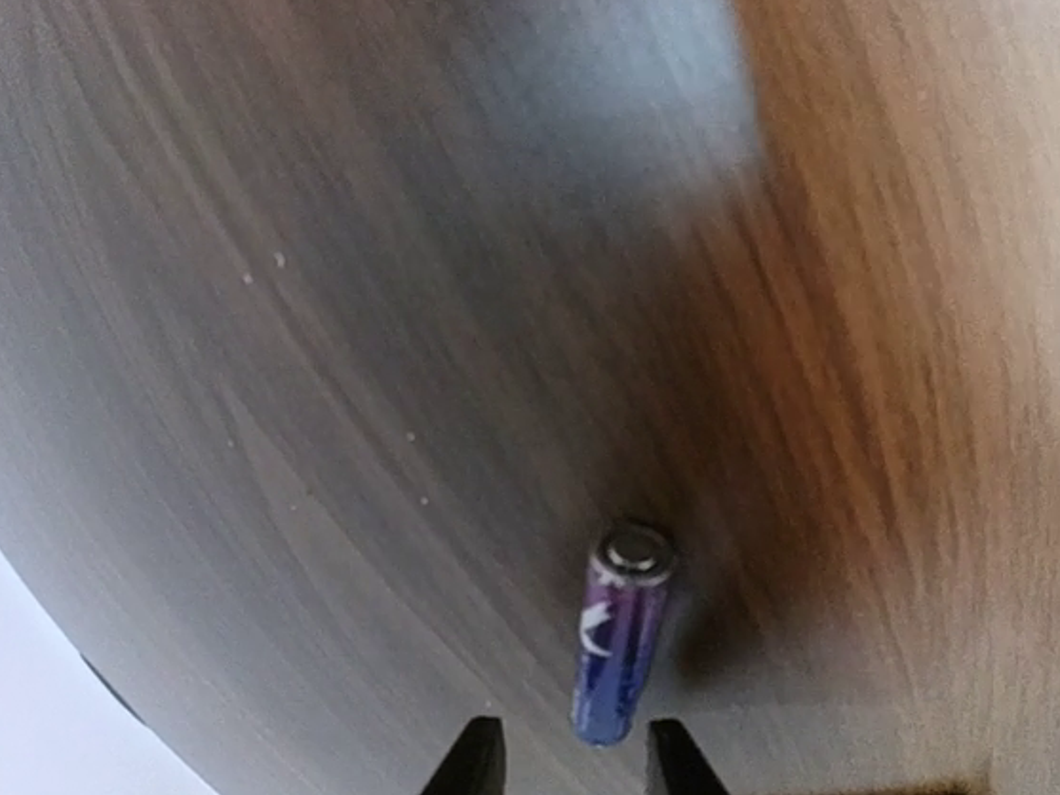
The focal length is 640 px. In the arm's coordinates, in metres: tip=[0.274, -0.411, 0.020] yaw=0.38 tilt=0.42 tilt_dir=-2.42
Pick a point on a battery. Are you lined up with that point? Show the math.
Battery: pixel (630, 567)
Going straight down, the gripper lands at: (579, 737)
Gap right in the image ~ 0.005 m
Gap up in the image ~ 0.039 m
Image right, in the arm's axes = (cos(yaw), sin(yaw)) = (cos(0.38), sin(0.38)) = (0.929, 0.371)
Image up, in the arm's axes = (-sin(yaw), cos(yaw)) = (-0.371, 0.929)
Move = gap right * image right + gap up * image up = 0.005 * (0.929, 0.371) + 0.039 * (-0.371, 0.929) = (-0.010, 0.038) m
New position = tip + move = (0.274, -0.411) + (-0.010, 0.038) = (0.264, -0.373) m
Distance to move = sqrt((-0.010)**2 + 0.038**2) = 0.039 m
Lined up (within 0.02 m)? 0.039 >= 0.02, so no
